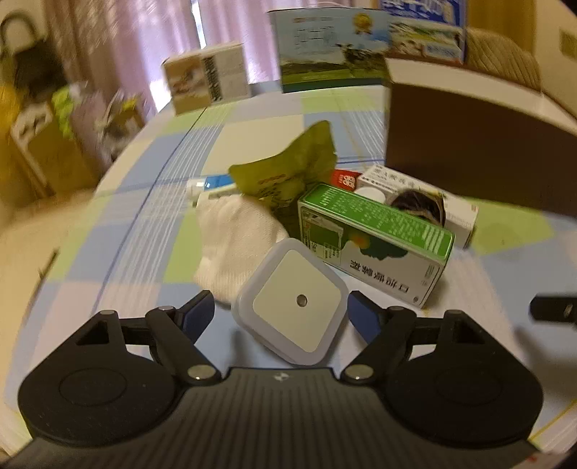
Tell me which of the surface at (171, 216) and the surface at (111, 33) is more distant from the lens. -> The surface at (111, 33) is further.
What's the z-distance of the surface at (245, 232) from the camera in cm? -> I'd estimate 19.2 centimeters.
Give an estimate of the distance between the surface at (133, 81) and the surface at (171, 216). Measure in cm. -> roughly 152.1 centimeters
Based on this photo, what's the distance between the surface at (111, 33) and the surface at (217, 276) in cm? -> Close to 174.6 centimeters.
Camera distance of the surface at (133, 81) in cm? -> The surface at (133, 81) sits about 127.1 centimeters away.
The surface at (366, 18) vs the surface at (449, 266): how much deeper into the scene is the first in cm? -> by 24.0 centimeters
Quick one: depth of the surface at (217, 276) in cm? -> 19.3 centimeters from the camera.
